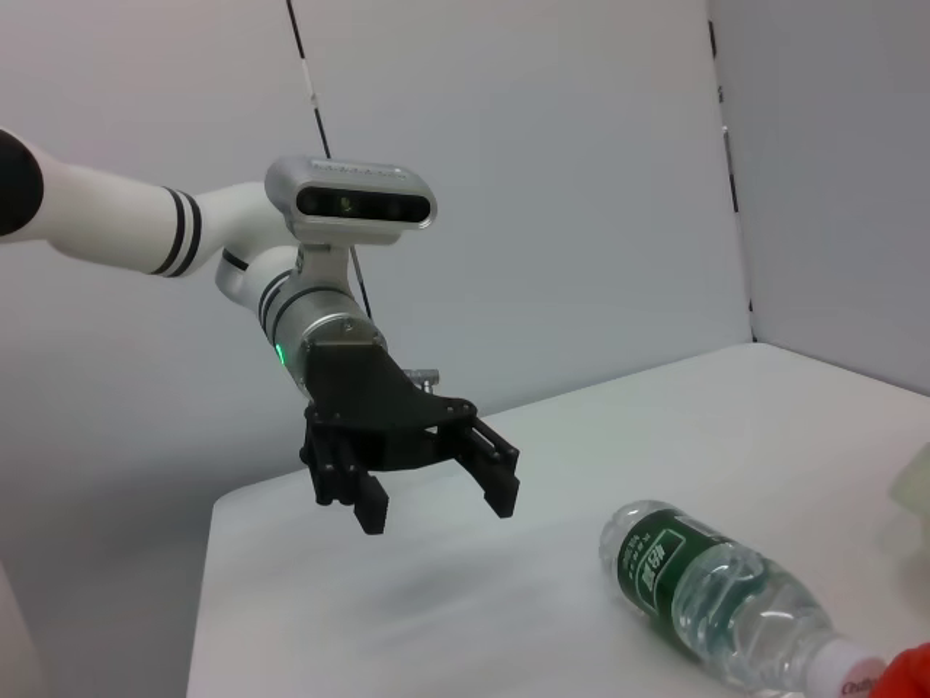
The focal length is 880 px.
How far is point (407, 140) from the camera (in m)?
0.869
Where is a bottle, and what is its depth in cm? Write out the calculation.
Position in the image: (712, 596)
Opposite edges: (697, 657), (774, 563)
Span in the image = √((774 − 697)² + (657 − 563)²) = 122 px
True span ≈ 6.1 cm
Depth = focal length × true span ÷ span in the image = 880 × 6.1 ÷ 122 = 44.0 cm
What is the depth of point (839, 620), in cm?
47.7
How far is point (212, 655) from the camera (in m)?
0.584
